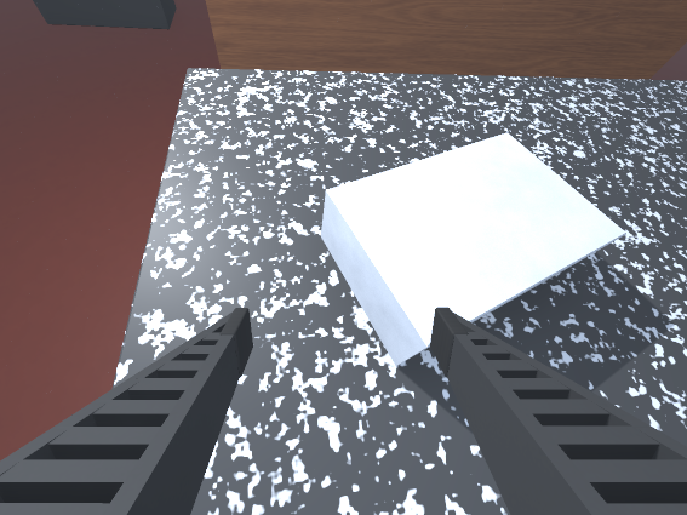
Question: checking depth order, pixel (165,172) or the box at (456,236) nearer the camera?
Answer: The box at (456,236)

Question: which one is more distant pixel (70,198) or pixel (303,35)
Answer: Pixel (70,198)

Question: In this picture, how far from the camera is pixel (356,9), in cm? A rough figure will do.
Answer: 49 cm

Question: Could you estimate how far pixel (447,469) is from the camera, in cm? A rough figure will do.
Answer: 15 cm

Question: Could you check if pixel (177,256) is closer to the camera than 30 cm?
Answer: Yes

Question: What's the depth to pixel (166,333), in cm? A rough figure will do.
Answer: 16 cm

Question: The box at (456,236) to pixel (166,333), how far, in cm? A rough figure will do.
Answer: 18 cm

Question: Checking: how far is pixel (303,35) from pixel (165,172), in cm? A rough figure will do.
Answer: 45 cm

